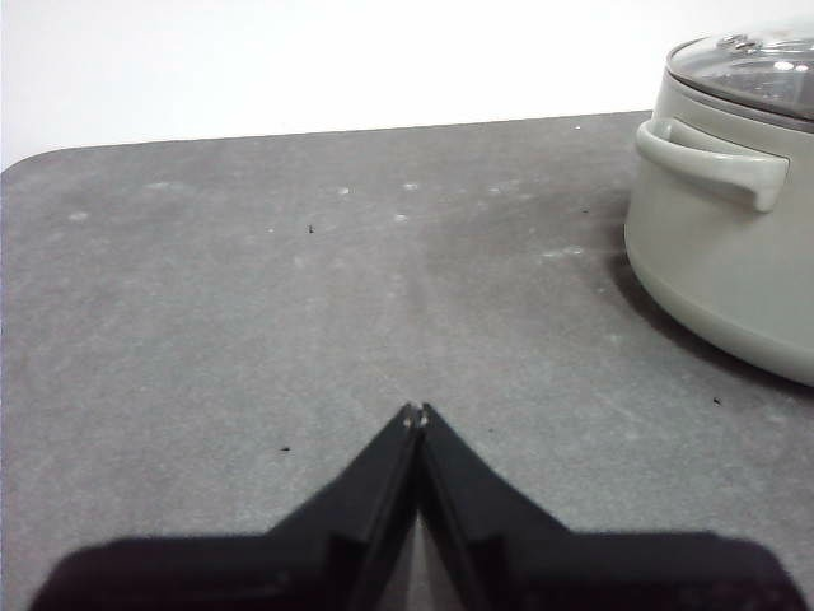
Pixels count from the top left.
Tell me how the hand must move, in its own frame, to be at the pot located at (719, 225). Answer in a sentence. Move the gripper 14.5cm right, 1.1cm up and 15.9cm forward.
